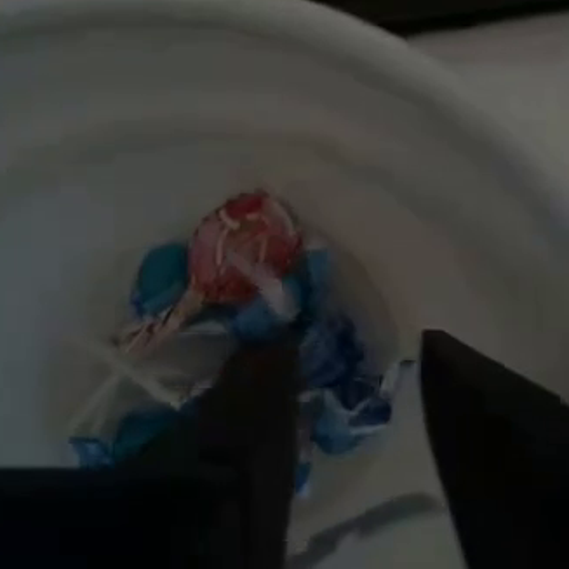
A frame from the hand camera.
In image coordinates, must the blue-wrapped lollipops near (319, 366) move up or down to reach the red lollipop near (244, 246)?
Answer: Up.
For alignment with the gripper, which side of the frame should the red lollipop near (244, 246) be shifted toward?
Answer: Right.
